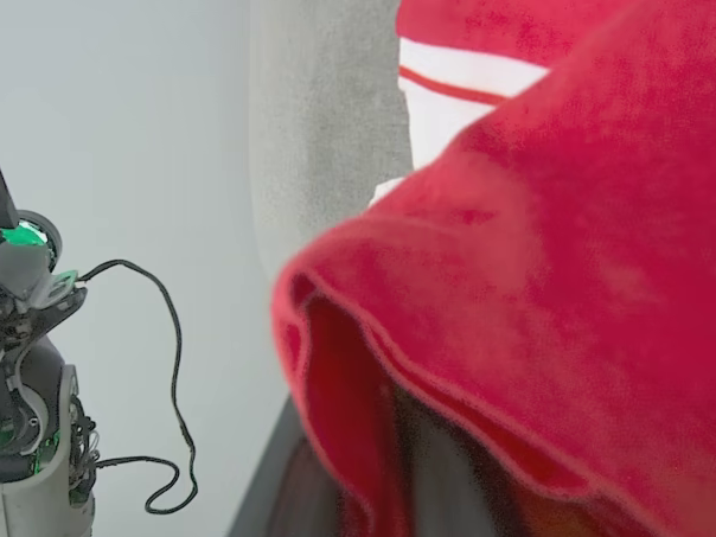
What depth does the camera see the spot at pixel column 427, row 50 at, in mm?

The depth of the spot at pixel column 427, row 50 is 189 mm.

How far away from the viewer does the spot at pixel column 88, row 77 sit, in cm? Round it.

The camera sees the spot at pixel column 88, row 77 at a depth of 62 cm.

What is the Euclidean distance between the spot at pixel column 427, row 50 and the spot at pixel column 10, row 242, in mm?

A straight line from the spot at pixel column 427, row 50 to the spot at pixel column 10, row 242 would be 194 mm long.

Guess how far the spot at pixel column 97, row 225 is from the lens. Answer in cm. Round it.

The range from the camera to the spot at pixel column 97, row 225 is 68 cm.

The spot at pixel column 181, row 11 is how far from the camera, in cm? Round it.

The depth of the spot at pixel column 181, row 11 is 62 cm.

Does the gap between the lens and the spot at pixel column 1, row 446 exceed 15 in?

no

